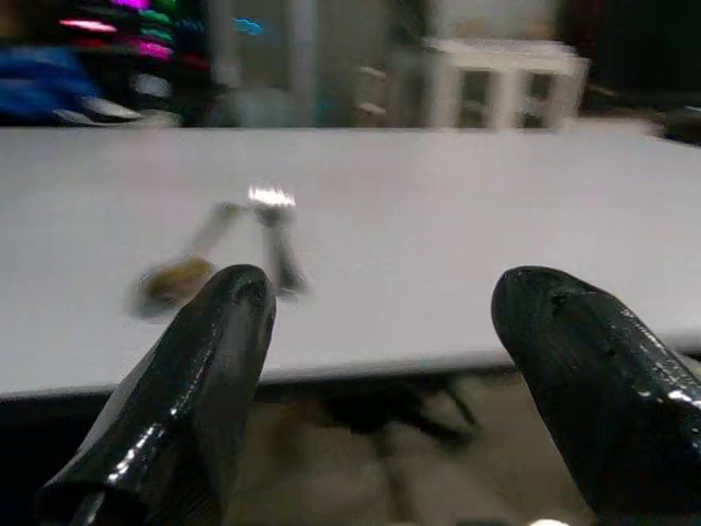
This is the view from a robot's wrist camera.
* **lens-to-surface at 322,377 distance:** 8.9 in.
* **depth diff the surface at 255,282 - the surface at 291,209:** -12.7 in.
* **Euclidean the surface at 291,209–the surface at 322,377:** 8.7 in.
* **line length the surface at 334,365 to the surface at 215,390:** 6.5 in.
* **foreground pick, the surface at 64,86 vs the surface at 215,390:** The surface at 215,390.
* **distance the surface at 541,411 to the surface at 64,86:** 41.7 in.
